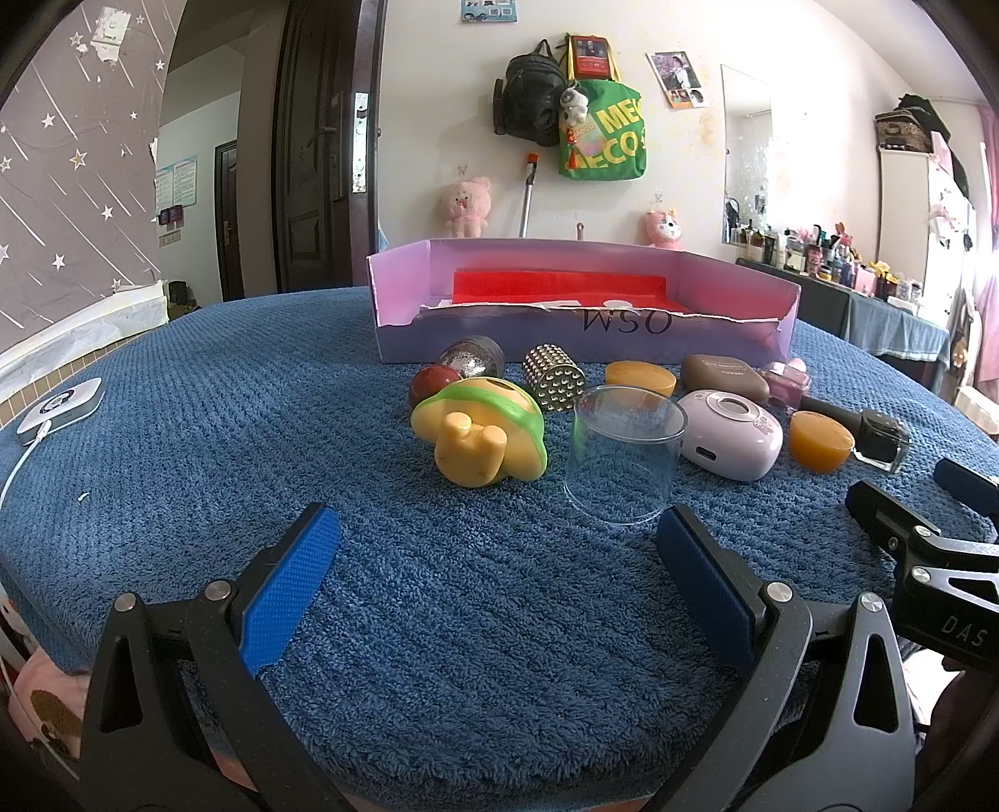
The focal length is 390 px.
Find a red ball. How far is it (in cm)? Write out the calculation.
Location: (428, 381)
Opposite edges: (408, 394), (451, 368)
Size in the image = √((451 - 408)² + (394 - 368)²) = 50 px
Actual size ≈ 2.3 cm
Depth = focal length · actual size / size in the image = 390 · 2.3 / 50 = 17.9 cm
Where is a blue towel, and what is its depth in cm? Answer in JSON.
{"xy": [487, 649], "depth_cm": 7.7}
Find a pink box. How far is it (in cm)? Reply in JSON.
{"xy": [730, 308], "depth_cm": 32.2}
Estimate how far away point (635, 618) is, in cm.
8.2
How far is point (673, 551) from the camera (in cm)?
9.2
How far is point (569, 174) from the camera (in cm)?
114.9
